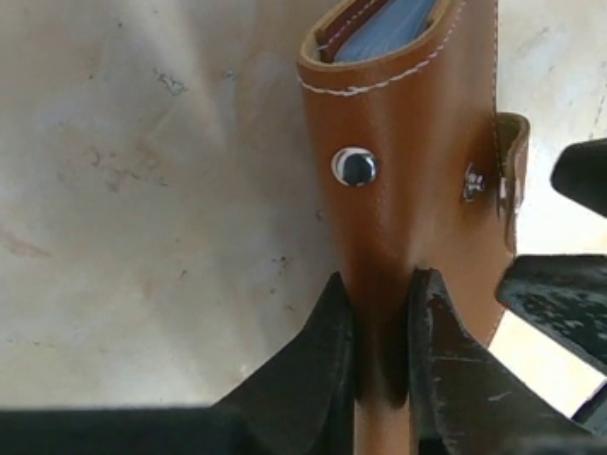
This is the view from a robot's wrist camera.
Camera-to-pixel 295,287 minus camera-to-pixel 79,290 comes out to 0.03 meters.
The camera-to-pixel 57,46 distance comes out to 0.13 meters.
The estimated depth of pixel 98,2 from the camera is 0.13 meters.
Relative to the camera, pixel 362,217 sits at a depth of 0.11 meters.
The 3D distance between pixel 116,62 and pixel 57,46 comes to 0.01 meters.
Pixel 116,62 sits 0.13 meters from the camera.
